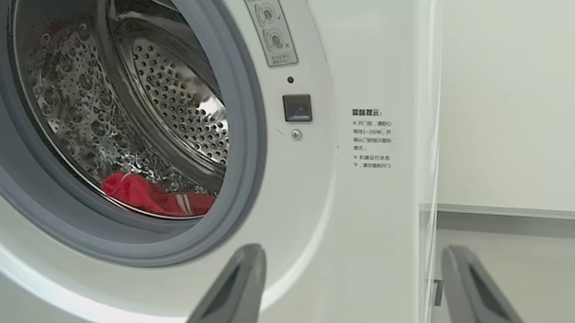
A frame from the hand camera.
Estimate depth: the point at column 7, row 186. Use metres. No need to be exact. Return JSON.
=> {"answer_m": 0.47}
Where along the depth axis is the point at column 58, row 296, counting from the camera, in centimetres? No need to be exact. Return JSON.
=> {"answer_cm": 50}
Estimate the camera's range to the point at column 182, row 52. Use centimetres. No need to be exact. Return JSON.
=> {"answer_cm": 73}
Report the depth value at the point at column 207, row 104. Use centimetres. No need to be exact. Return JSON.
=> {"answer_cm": 75}
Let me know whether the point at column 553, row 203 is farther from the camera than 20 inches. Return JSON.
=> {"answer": true}
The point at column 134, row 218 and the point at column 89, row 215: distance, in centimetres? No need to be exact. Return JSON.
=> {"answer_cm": 5}
